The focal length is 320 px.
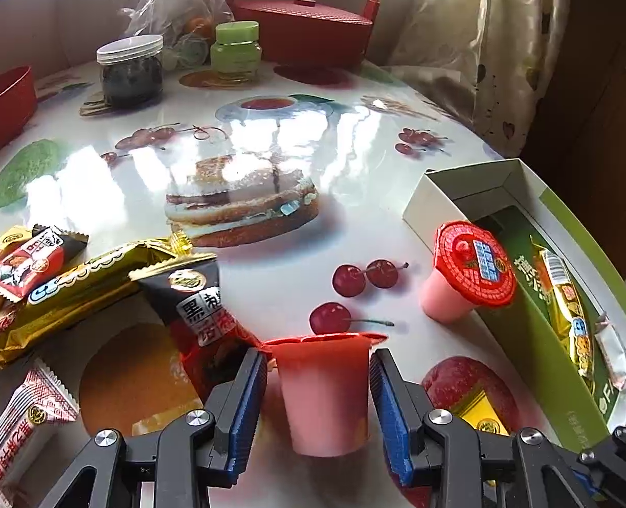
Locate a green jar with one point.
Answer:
(236,45)

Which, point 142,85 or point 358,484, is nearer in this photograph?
point 358,484

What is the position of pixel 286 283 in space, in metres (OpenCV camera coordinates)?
(-0.013, 0.014, 0.153)

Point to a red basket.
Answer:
(308, 32)

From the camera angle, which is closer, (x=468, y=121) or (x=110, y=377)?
(x=110, y=377)

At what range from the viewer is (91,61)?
0.344 meters

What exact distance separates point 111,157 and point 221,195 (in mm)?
103

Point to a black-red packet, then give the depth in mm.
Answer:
[205,313], 108 mm

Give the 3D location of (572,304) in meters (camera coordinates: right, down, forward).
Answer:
(0.171, 0.030, 0.153)

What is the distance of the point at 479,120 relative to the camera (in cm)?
56.5

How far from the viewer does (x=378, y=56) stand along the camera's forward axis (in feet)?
2.090

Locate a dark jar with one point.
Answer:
[131, 70]

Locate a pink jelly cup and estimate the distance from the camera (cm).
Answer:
(323, 395), 9.4 cm

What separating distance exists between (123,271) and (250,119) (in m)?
0.180

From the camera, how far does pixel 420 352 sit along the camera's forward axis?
142 millimetres

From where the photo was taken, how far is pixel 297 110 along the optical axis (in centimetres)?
27.1

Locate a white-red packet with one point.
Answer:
(21, 436)

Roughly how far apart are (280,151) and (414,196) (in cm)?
10.2

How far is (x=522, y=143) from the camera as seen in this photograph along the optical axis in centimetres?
58.6

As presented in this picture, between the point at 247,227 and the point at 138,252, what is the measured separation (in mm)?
65

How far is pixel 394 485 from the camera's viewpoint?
101 millimetres

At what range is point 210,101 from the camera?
0.261 m

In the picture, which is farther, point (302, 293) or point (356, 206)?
point (356, 206)
